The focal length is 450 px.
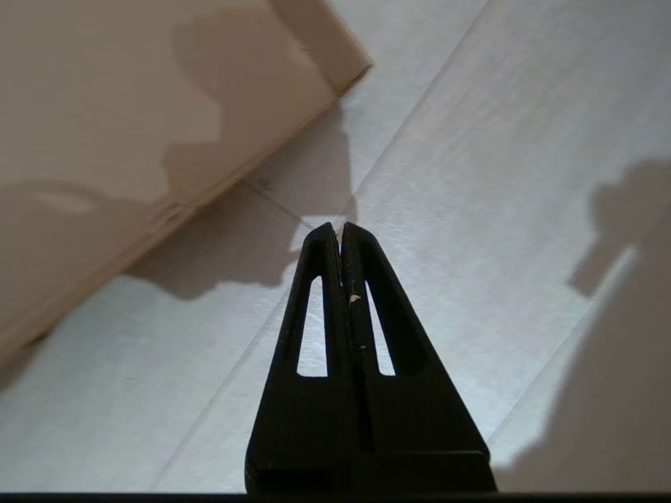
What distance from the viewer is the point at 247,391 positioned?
0.348 m

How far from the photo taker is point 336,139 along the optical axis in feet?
1.165

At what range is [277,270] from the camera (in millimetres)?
356

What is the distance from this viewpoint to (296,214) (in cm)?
35.2

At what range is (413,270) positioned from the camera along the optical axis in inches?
14.95

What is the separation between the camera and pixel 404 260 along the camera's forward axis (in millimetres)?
377
